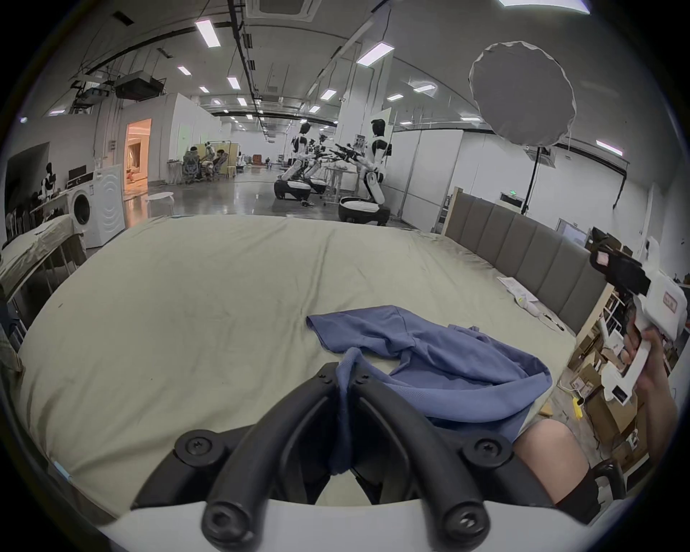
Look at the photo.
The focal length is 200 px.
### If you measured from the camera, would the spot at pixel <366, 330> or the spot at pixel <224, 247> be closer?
spot at pixel <366, 330>

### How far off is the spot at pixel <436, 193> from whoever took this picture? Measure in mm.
2778

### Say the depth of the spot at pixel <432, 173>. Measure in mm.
2817

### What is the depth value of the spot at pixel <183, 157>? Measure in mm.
4138

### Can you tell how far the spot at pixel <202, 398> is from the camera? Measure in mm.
201

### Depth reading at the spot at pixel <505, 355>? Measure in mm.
339

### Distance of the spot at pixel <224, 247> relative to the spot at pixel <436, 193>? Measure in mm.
3073

